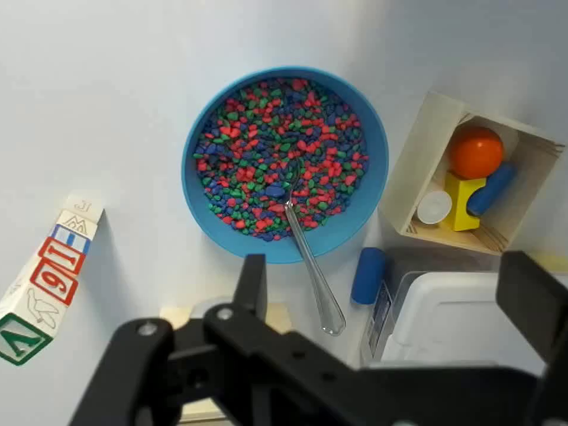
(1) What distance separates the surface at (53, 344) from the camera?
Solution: The depth is 49.0 centimeters.
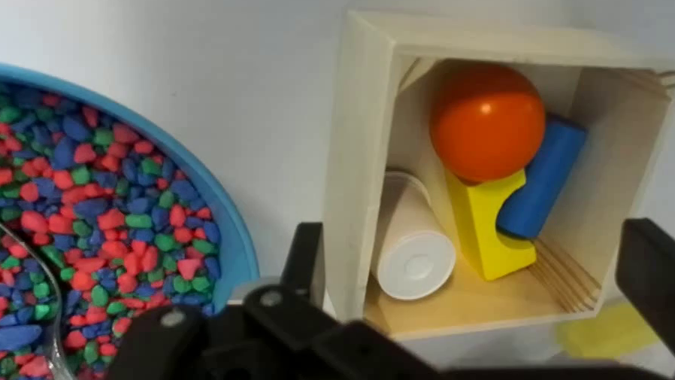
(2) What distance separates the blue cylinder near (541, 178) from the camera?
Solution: The depth is 25.8 centimeters.
